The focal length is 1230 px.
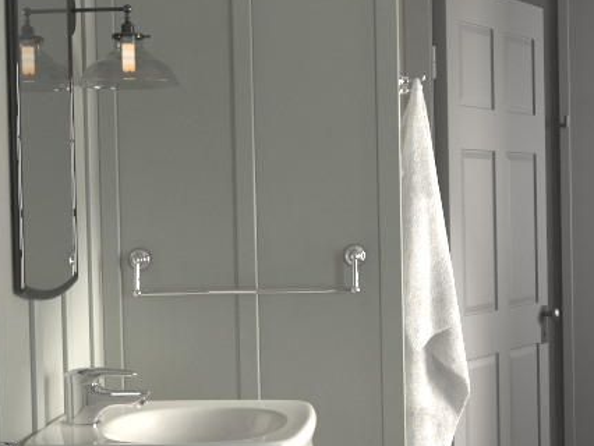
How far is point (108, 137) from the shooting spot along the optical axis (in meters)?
3.12

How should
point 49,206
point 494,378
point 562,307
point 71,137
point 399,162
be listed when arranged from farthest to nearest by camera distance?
1. point 562,307
2. point 494,378
3. point 399,162
4. point 71,137
5. point 49,206

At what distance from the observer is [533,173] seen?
15.5ft

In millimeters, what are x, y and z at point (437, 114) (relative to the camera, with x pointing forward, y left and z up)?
(4141, -472, 363)

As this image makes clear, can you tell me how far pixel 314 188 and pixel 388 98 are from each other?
0.96 feet

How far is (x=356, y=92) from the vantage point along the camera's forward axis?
308 centimetres

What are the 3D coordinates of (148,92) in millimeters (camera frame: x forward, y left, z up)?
(3125, 374, 329)

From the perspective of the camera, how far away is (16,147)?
2394 mm

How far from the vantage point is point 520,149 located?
4600 mm

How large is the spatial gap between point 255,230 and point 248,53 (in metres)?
0.44

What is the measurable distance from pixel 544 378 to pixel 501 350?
0.41m

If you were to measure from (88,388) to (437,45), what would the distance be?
79.9 inches

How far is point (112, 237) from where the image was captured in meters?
3.12

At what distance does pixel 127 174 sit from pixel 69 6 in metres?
0.50

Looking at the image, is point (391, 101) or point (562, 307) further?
point (562, 307)

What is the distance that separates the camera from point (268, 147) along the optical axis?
3.10 metres

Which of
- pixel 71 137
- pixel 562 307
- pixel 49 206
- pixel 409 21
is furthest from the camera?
pixel 562 307

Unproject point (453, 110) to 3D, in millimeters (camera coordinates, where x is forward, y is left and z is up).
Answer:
(4152, -530, 378)

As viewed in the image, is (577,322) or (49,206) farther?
(577,322)

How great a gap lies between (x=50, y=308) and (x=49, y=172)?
0.30m

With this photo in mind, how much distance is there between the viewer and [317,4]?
309cm

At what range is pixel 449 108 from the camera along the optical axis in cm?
413

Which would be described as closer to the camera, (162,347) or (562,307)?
(162,347)
